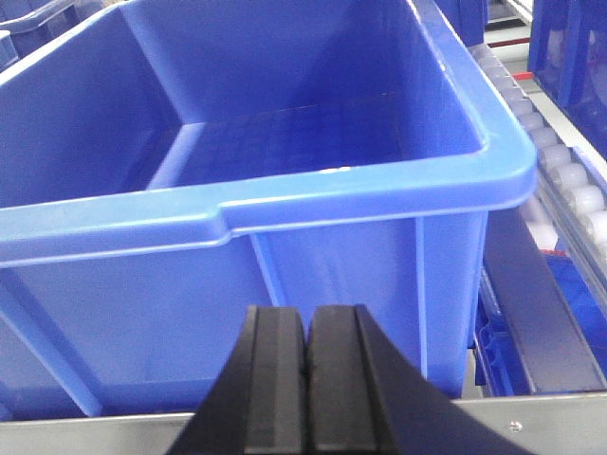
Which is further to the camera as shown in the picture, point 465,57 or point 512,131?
point 465,57

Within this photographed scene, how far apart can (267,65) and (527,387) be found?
0.471m

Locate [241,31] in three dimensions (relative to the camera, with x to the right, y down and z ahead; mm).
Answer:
(-75, -219, 573)

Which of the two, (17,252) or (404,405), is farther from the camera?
(17,252)

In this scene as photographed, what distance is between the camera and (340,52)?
1.897 feet

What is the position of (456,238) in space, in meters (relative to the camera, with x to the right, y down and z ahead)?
(0.063, 0.011, 0.194)

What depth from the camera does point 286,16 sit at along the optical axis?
55.7 centimetres

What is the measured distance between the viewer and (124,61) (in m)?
0.552

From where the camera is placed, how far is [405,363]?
3.41 inches

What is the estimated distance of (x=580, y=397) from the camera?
0.245m

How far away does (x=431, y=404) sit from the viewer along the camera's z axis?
75 mm

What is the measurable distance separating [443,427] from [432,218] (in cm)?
12.6

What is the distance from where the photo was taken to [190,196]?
0.188 meters

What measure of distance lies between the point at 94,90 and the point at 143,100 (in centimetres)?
10.2

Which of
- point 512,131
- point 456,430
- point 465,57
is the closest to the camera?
point 456,430

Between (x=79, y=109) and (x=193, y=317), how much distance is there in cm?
31.1

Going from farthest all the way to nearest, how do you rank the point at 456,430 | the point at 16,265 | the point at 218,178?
the point at 218,178 → the point at 16,265 → the point at 456,430

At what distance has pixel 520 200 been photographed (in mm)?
168

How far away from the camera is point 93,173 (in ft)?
1.524

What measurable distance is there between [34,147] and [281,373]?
37.9cm

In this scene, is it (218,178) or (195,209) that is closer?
(195,209)

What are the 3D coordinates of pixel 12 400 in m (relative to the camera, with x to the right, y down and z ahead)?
(-0.180, 0.118, 0.294)

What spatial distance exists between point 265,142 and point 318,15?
0.161 metres
